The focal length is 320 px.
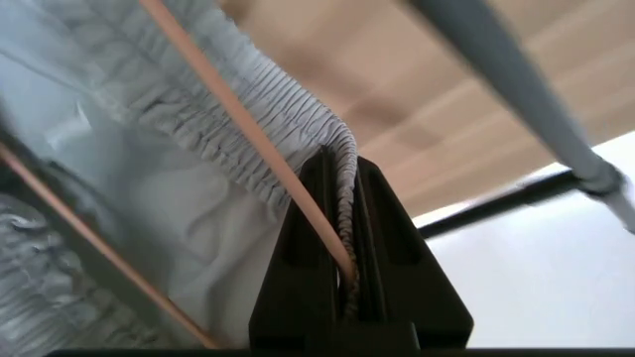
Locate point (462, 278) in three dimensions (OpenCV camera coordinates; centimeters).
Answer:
(48.4, 32.4, 104.0)

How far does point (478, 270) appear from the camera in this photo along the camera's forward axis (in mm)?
1009

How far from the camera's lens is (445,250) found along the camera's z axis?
1.091 m

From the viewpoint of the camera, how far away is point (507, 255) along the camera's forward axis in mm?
954

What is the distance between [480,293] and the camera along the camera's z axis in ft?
3.264

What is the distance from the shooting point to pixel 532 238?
907 millimetres

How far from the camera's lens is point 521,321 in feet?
2.981

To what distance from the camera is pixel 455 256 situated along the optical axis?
1068 mm

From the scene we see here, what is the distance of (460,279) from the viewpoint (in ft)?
3.405

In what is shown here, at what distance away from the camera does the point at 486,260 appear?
3.264 feet
